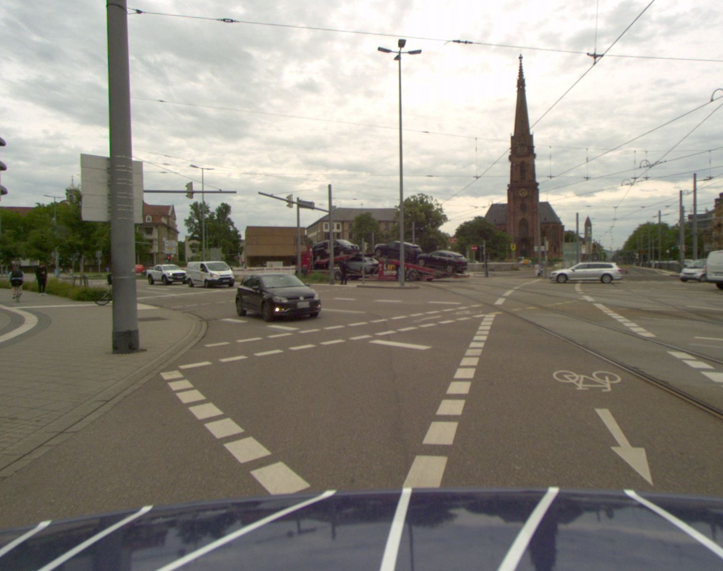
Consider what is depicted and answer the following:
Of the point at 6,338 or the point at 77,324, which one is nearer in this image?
the point at 6,338

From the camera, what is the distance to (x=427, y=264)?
115 feet

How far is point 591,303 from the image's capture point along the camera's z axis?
15088mm

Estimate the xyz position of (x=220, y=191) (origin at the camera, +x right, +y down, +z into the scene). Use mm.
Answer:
(-7750, -5347, 25307)

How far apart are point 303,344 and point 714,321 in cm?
1020

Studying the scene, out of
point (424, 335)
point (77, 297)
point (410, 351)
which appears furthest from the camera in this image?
point (77, 297)

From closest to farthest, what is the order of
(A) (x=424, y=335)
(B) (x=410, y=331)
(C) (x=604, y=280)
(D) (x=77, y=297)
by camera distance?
1. (A) (x=424, y=335)
2. (B) (x=410, y=331)
3. (D) (x=77, y=297)
4. (C) (x=604, y=280)

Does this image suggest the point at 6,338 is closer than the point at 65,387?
No

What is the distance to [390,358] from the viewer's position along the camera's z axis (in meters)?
7.78

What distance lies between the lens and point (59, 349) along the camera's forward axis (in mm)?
10000

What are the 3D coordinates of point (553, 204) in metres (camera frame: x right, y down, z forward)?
(14.62, -6.11, 31.14)

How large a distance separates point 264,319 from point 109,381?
594 centimetres

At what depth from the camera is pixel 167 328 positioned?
44.3 ft

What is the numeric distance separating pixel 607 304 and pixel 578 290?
7.82 metres

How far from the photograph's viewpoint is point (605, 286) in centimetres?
2493

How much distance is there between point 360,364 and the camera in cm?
752

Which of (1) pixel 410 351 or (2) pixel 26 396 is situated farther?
(1) pixel 410 351

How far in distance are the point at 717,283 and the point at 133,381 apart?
22.3 meters

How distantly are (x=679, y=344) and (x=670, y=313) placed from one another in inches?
206

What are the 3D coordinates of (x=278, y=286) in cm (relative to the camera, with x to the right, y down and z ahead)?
(-266, 3, 1492)

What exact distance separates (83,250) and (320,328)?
2223cm

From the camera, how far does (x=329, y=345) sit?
31.1 ft

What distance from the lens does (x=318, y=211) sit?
30911 millimetres
